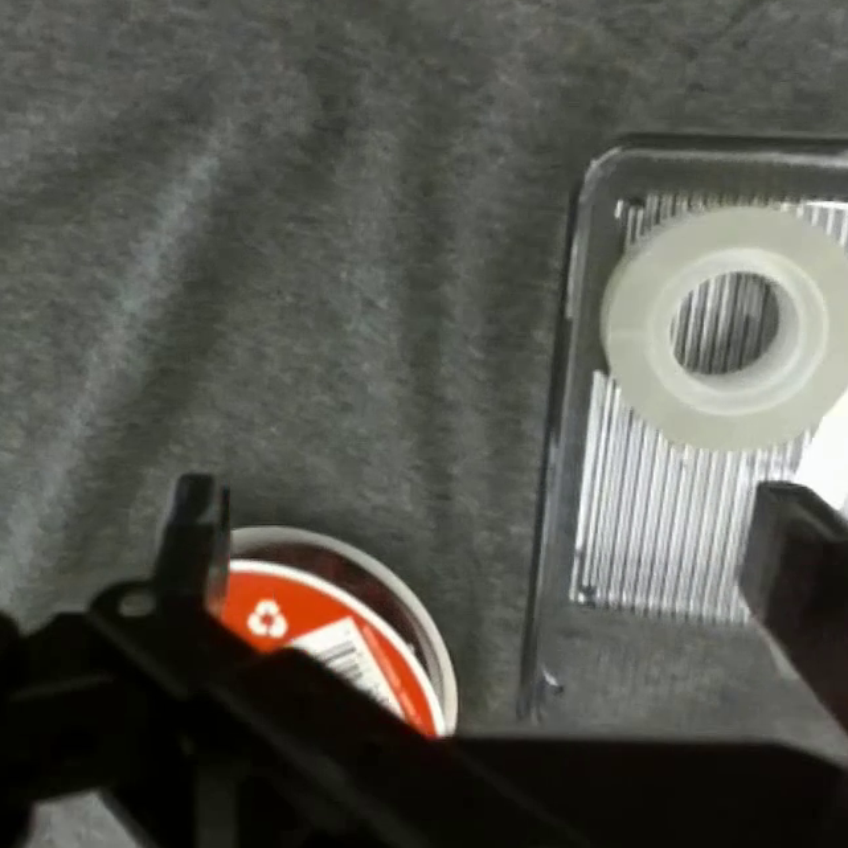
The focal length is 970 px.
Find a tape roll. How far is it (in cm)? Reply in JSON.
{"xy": [746, 408], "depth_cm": 23.4}
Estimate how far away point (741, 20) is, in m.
0.22
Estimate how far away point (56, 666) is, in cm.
11.2
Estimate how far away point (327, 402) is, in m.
0.26
